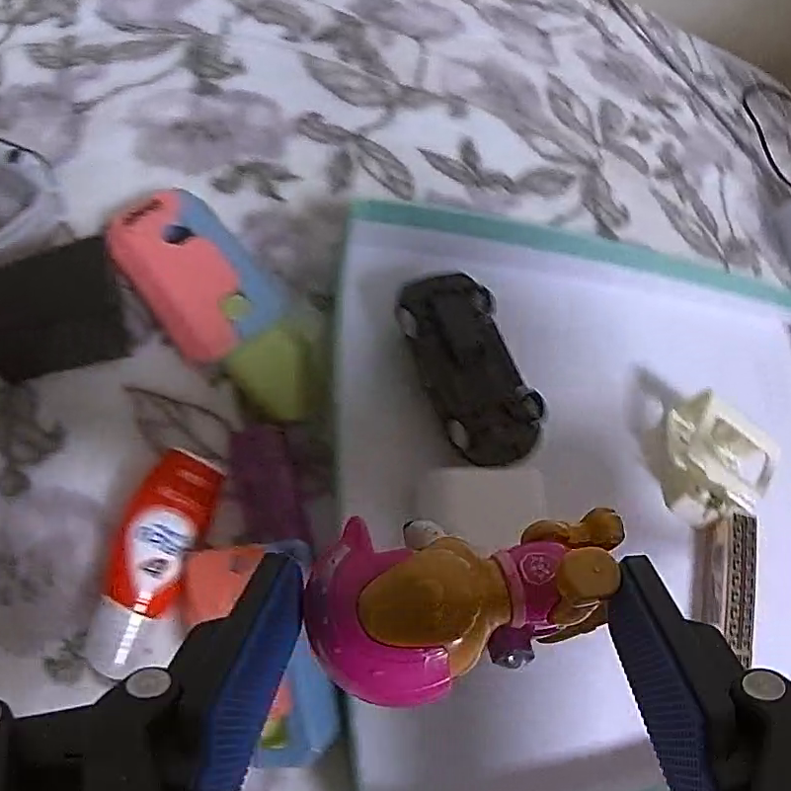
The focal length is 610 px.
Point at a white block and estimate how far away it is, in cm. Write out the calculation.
Position in the image: (483, 500)
Edges: (417, 511), (546, 509)
Size in the image = sqrt((546 - 417)^2 + (511 - 509)^2) = 129 px
Actual size: about 4.3 cm
Depth = focal length * actual size / size in the image = 610 * 4.3 / 129 = 20.3 cm
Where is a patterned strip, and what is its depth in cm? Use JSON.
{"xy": [738, 579], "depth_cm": 23.5}
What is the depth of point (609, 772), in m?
0.203
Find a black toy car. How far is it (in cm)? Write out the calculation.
Position in the image: (473, 368)
Edges: (425, 276), (515, 462)
Size in the image = sqrt((515 - 425)^2 + (462 - 276)^2) = 207 px
Actual size: about 7.3 cm
Depth = focal length * actual size / size in the image = 610 * 7.3 / 207 = 21.5 cm
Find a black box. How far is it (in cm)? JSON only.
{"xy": [48, 307], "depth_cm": 15.1}
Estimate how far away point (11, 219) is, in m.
0.187
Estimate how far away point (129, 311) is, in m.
0.197
